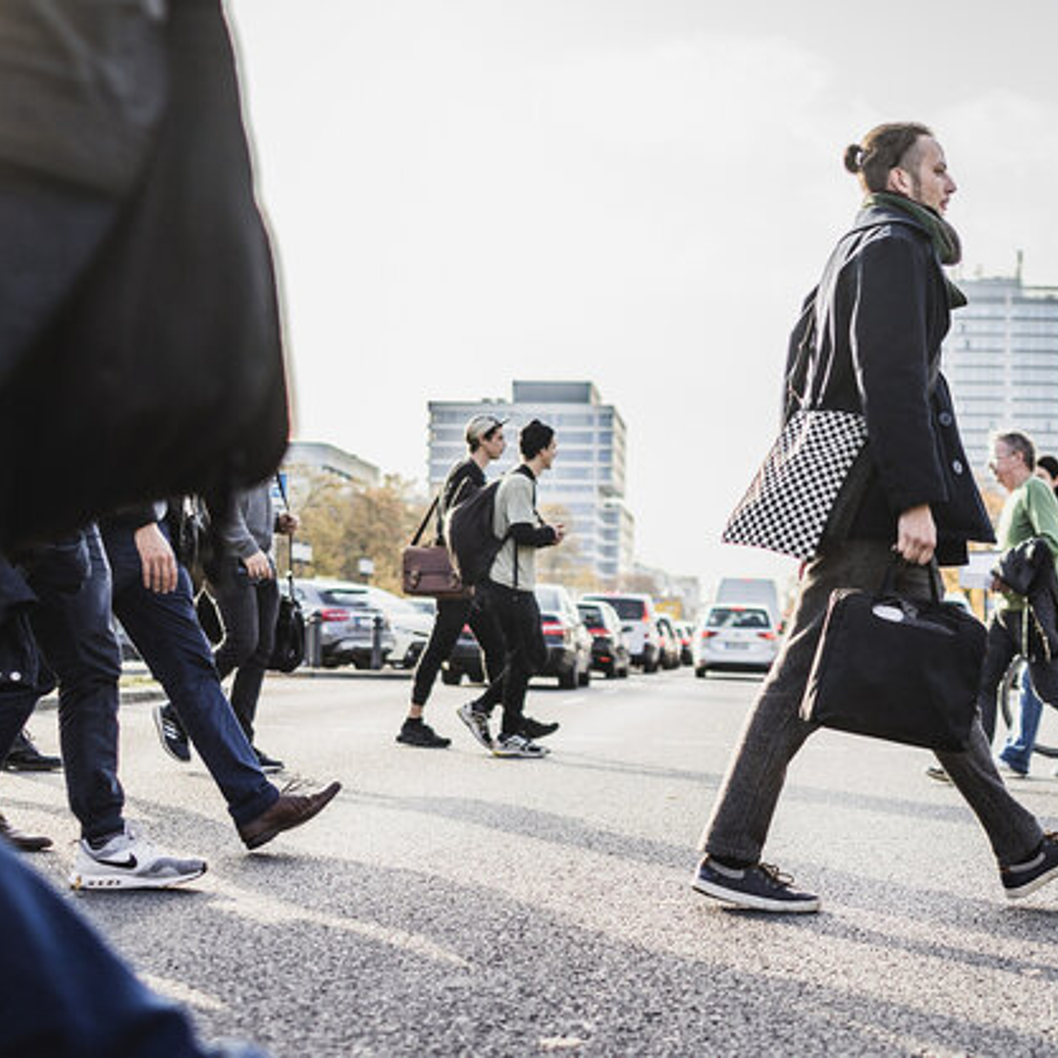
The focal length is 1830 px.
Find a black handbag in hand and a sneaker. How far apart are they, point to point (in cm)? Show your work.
Black handbag in hand: pixel (896, 668), depth ≈ 387.4 cm
Sneaker: pixel (130, 863), depth ≈ 417.6 cm
Gap in the image plane ≈ 177.3 cm
Depth gap = 417.6 - 387.4 = 30.2 cm
Total distance = √(gap in the image plane² + depth gap²) = √(177.3² + 30.2²) = 179.9 cm
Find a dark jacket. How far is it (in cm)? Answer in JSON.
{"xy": [889, 381], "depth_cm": 402.9}
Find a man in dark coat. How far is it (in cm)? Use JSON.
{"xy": [884, 506], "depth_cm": 409.3}
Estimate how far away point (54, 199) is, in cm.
185.3
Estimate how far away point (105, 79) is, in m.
1.863
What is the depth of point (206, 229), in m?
1.924
